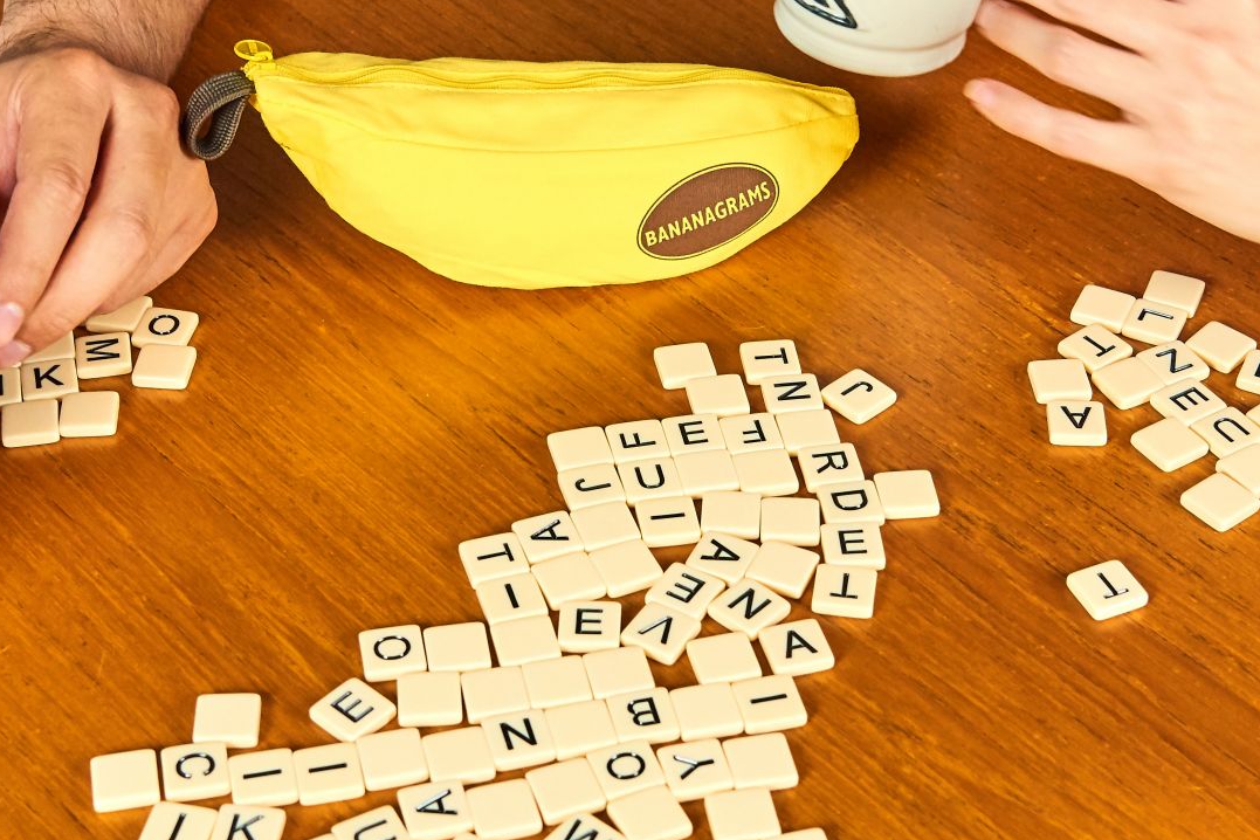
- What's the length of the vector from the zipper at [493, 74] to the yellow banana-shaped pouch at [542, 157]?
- 3.9 cm.
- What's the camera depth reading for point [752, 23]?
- 87.9 cm.
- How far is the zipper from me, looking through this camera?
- 77.2 cm.
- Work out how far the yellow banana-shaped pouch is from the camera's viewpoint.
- 75.4 cm.
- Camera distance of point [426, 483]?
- 73.3 cm.
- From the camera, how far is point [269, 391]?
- 76.0 cm.
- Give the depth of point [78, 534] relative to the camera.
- 71.8 cm.
